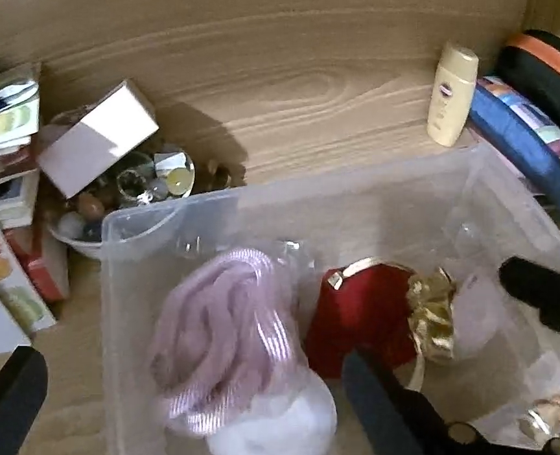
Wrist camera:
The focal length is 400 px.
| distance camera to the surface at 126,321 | 6.8 in. |
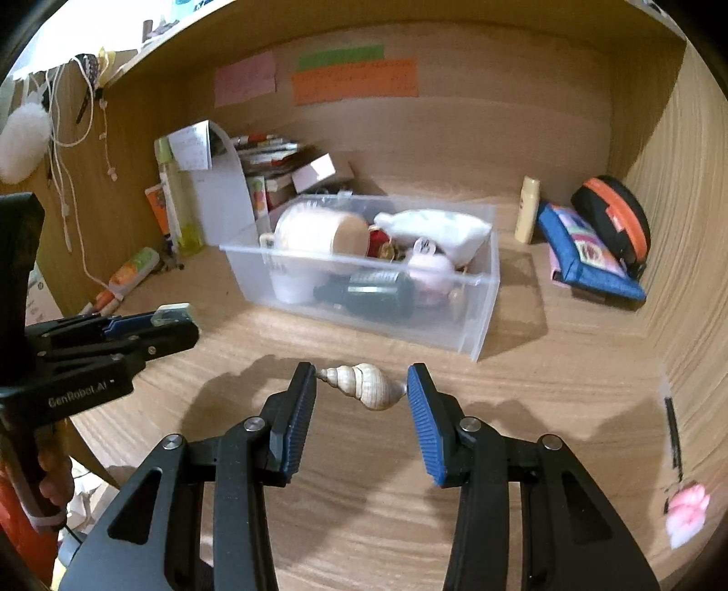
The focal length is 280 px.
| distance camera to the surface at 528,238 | 14.1 in. |
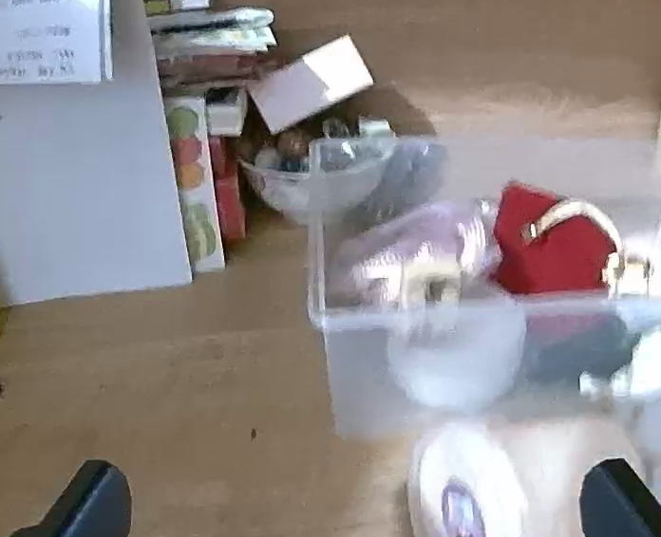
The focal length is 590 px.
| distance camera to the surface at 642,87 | 17.5 in. |
